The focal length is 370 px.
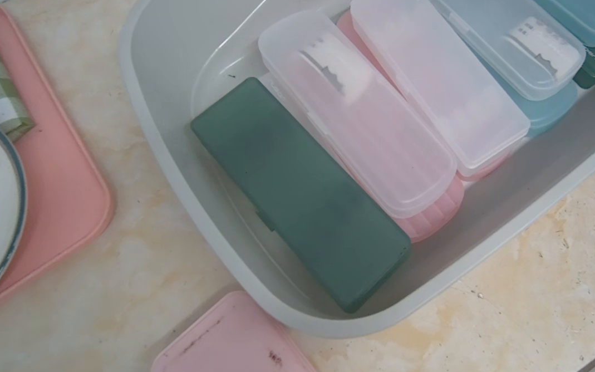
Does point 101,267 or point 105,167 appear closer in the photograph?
point 101,267

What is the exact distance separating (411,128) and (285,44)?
0.445 ft

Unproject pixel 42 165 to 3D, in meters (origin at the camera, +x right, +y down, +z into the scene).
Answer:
(-0.224, -0.016, 0.405)

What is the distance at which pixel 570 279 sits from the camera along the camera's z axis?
27.0cm

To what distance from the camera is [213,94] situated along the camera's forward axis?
1.320 feet

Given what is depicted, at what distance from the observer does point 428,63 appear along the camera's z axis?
0.307m

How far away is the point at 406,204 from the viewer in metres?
0.279

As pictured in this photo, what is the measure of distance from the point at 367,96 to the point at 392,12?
0.273 ft

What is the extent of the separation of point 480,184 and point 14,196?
1.318 feet

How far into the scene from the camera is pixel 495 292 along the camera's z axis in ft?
0.918

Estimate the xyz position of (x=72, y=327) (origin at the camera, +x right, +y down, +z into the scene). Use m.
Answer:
(-0.173, 0.107, 0.342)

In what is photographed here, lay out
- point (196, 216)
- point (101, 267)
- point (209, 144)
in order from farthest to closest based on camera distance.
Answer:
point (101, 267) → point (209, 144) → point (196, 216)

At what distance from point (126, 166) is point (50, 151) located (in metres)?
0.074

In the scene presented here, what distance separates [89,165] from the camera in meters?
0.395

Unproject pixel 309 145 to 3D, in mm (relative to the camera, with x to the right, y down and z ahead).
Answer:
(13, -29, 300)

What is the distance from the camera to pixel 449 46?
12.13 inches

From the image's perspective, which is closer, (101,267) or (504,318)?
(504,318)

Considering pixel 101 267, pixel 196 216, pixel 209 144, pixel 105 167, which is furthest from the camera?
pixel 105 167

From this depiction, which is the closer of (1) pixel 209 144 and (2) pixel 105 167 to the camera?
(1) pixel 209 144

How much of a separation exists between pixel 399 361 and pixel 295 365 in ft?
0.266

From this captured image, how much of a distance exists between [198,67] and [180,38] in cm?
3.3

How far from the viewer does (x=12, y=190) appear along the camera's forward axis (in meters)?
0.377

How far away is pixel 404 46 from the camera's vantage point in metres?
0.320
